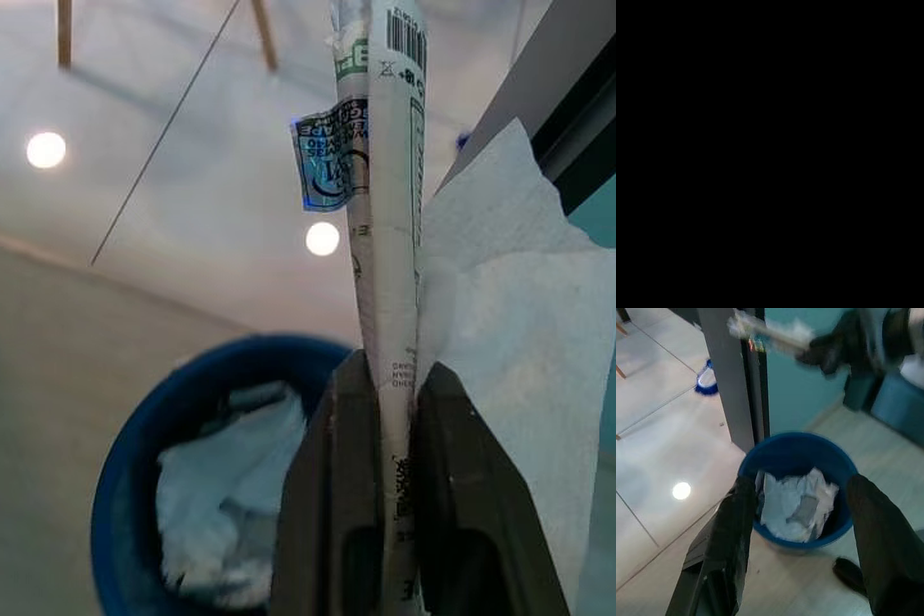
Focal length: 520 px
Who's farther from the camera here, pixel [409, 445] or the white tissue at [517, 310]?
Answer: the white tissue at [517, 310]
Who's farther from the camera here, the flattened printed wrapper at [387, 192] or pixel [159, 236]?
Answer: pixel [159, 236]
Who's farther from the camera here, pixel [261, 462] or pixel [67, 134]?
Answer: pixel [67, 134]
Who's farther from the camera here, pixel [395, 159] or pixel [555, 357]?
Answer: pixel [555, 357]
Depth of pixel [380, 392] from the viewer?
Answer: 8.4 cm
